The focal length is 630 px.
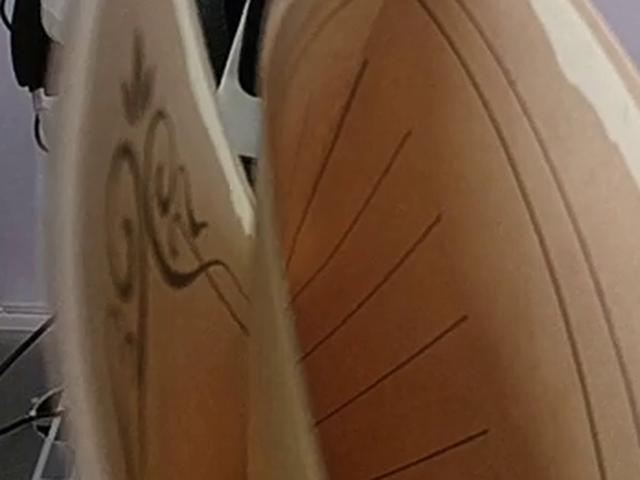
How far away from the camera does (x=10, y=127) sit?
692 mm

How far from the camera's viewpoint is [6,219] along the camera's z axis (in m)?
0.740

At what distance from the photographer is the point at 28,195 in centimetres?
73.0

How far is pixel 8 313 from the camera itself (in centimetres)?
77.4

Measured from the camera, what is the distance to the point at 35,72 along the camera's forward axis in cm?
46.8

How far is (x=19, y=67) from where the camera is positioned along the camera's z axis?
471 millimetres

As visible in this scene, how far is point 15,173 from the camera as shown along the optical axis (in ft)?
2.350
